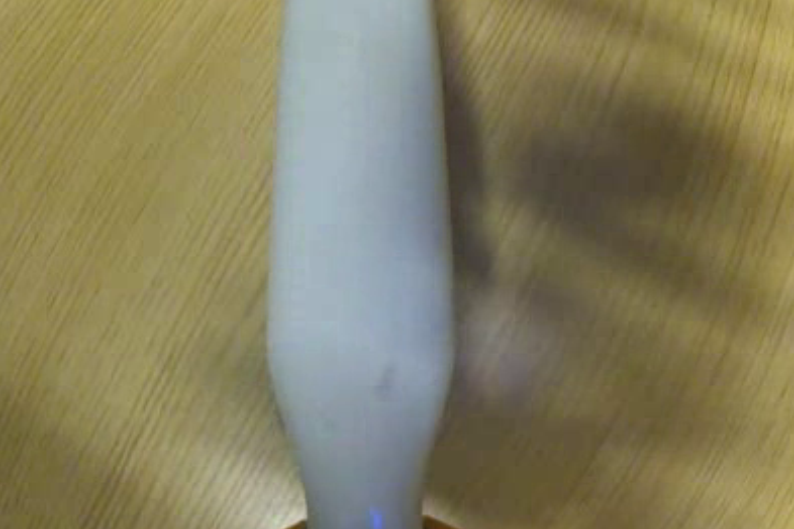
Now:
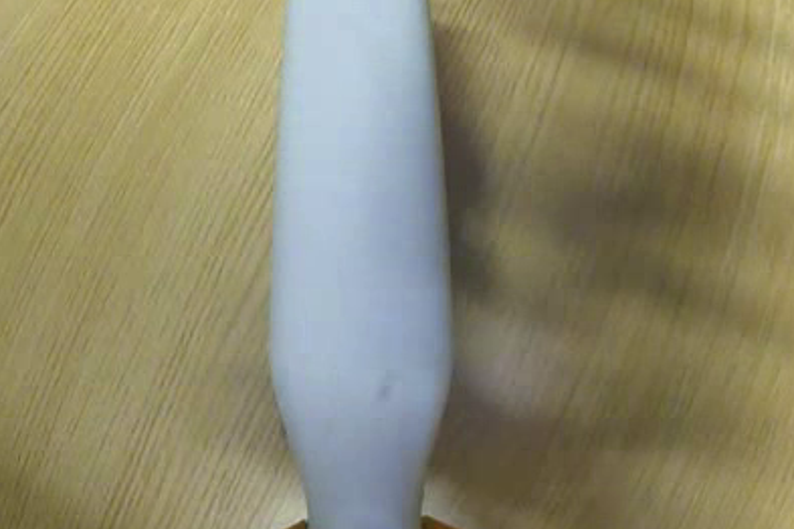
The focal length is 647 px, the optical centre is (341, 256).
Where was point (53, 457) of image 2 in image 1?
[29, 452]
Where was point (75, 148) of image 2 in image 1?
[73, 120]
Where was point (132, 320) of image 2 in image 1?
[121, 314]
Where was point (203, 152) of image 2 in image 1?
[211, 135]
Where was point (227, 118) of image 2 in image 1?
[241, 98]
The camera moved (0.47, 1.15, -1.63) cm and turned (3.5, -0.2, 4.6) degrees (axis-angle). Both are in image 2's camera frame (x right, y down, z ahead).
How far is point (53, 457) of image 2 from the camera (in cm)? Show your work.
Match in image 1: (29, 452)
Lens distortion: too large to triangulate
Depth by eye ≈ 18.0 cm
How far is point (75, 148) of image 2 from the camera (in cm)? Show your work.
Match in image 1: (73, 120)
Lens distortion: too large to triangulate
Depth by eye ≈ 20.1 cm
